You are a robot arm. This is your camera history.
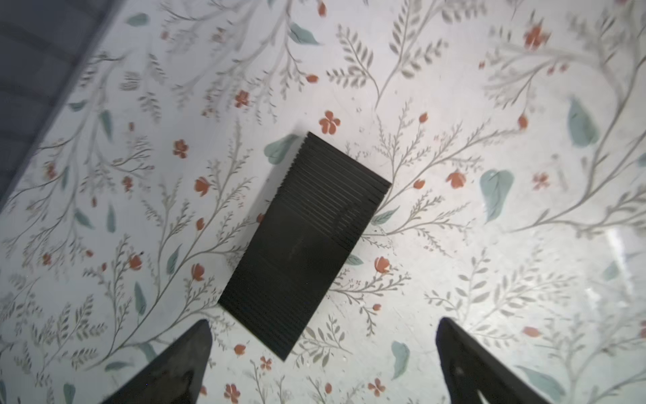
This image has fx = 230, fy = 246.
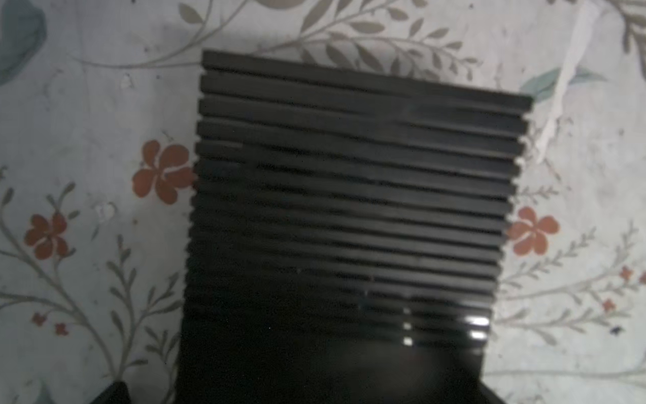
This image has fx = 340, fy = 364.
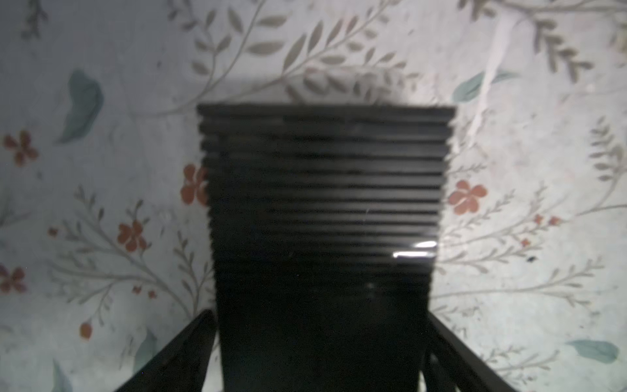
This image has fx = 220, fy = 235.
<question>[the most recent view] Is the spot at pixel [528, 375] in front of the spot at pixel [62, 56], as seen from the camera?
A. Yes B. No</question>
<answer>B</answer>
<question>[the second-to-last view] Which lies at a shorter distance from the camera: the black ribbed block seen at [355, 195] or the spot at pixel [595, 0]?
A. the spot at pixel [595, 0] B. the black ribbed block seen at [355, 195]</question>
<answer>B</answer>
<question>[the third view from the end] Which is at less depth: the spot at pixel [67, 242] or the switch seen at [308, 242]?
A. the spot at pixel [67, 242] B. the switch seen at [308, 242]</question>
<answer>B</answer>
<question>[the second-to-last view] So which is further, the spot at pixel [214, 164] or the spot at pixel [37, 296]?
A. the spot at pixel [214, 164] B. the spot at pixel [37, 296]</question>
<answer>B</answer>
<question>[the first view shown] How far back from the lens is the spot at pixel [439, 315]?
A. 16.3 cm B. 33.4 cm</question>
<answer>A</answer>
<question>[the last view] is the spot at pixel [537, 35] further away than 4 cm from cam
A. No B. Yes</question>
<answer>B</answer>
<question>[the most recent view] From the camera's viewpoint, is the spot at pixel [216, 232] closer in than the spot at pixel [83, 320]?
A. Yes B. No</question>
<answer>A</answer>
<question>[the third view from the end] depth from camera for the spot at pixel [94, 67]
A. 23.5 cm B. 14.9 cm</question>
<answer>A</answer>
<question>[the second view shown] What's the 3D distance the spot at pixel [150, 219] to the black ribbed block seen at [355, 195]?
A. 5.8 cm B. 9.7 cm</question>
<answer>A</answer>
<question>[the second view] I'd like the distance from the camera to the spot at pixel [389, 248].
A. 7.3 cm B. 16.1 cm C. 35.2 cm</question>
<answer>A</answer>
